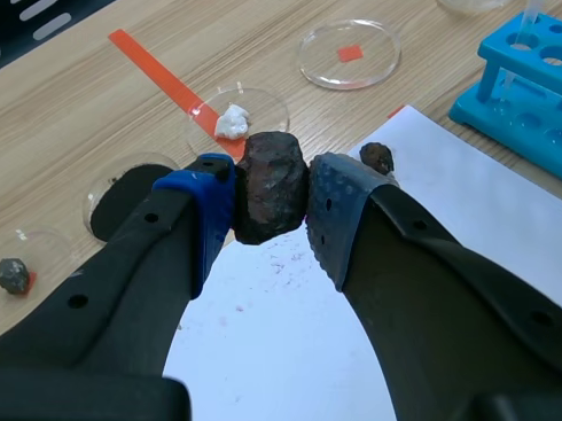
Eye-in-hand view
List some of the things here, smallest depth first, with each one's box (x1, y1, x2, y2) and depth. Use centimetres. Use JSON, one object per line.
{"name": "black powder", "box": [89, 164, 172, 242], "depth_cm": 37.7}
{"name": "white chunk", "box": [214, 104, 249, 140], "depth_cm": 38.2}
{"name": "clear glass dish", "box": [186, 83, 290, 156], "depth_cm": 40.0}
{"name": "red tape strip", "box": [109, 30, 244, 159], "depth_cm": 41.4}
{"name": "clear glass dish", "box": [298, 20, 400, 89], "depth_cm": 41.9}

